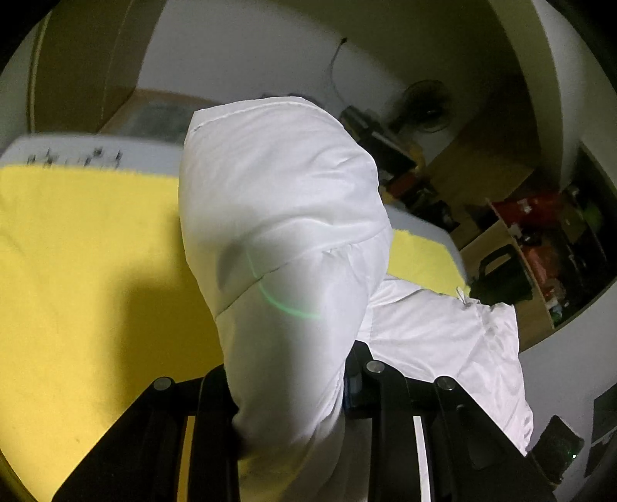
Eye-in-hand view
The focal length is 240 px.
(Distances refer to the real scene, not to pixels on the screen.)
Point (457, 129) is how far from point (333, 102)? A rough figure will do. About 1.38 metres apart.
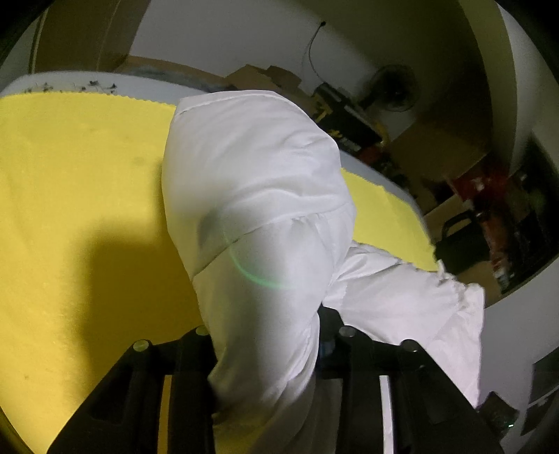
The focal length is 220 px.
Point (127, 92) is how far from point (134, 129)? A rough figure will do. About 0.14 metres apart.
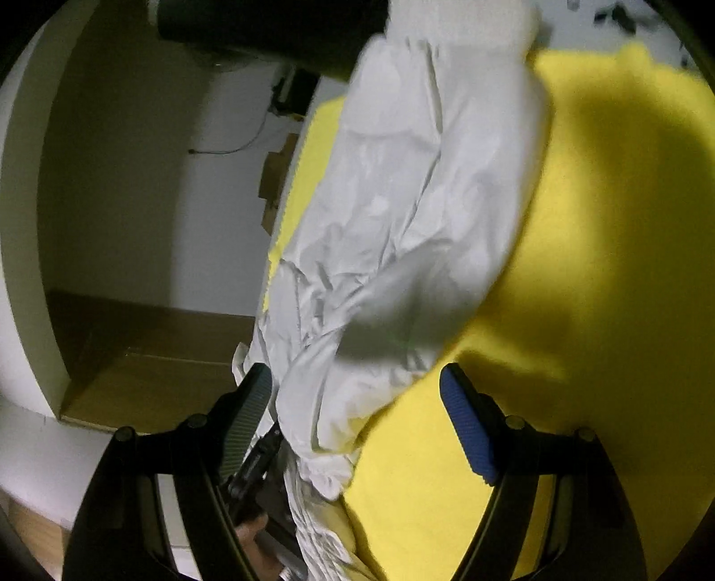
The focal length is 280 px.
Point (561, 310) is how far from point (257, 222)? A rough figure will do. About 1.82 metres apart.
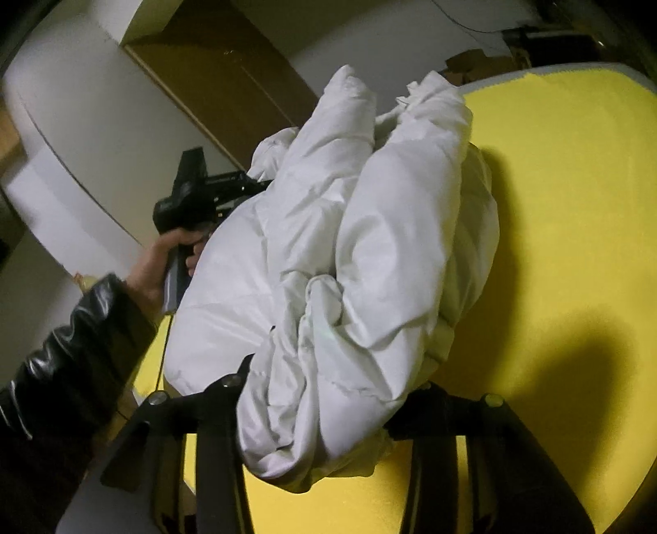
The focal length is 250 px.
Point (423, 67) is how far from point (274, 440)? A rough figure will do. About 1.83 metres apart.
